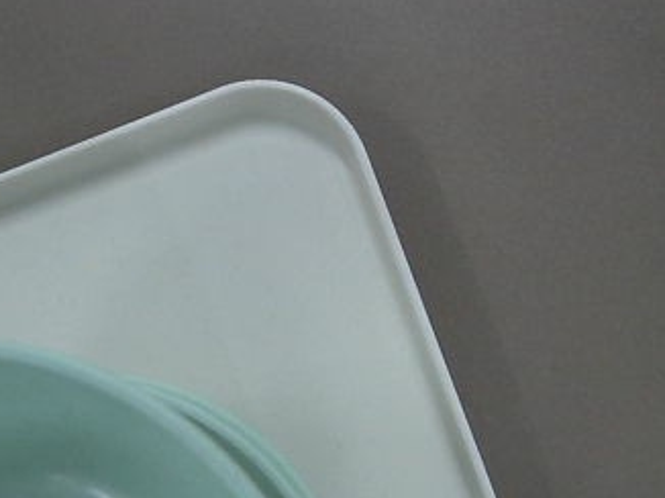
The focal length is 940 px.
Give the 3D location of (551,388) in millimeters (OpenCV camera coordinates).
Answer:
(63, 40, 279)

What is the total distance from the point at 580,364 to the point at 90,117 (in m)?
0.168

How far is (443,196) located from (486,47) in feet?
0.155

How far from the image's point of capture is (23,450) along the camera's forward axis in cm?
22.4

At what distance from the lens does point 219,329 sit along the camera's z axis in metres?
0.286

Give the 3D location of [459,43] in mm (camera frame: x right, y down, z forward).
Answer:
(39, -62, 289)

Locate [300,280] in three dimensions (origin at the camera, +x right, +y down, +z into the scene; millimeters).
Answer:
(-10, 10, 285)

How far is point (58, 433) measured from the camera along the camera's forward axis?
0.734 ft

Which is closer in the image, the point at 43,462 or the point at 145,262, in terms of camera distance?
the point at 43,462

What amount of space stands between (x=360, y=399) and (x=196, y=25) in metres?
0.127

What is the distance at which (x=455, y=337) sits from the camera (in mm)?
282

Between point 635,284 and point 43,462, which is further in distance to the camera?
point 635,284

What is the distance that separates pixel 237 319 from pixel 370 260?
0.144 feet

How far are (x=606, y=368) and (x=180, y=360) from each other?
12.5 centimetres

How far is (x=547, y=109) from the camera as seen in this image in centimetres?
28.6

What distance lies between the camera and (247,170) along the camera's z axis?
289 millimetres

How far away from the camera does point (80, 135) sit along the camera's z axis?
29.8cm

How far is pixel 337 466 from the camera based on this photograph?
0.917ft

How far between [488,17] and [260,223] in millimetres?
93

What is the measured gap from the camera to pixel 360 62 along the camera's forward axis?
0.291m

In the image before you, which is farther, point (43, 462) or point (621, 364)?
point (621, 364)
